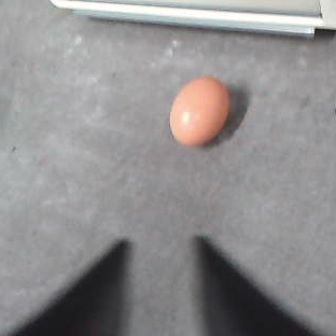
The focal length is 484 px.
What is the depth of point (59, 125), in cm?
47.0
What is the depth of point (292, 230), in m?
0.323
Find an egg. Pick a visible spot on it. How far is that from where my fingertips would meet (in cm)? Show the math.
Where the fingertips would meet: pixel (164, 252), depth ≈ 12.3 cm
Egg: pixel (198, 110), depth ≈ 36.3 cm
Forward = object depth - fingertip depth = 36.3 - 12.3 = 24.0 cm
Right of the fingertips ≈ 2.8 cm
Down from the fingertips ≈ -4.9 cm
Straight-line distance = sqrt(forward^2 + right^2 + down^2) = sqrt(24.0^2 + 2.8^2 + (-4.9)^2) = 24.7 cm
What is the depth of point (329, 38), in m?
0.390
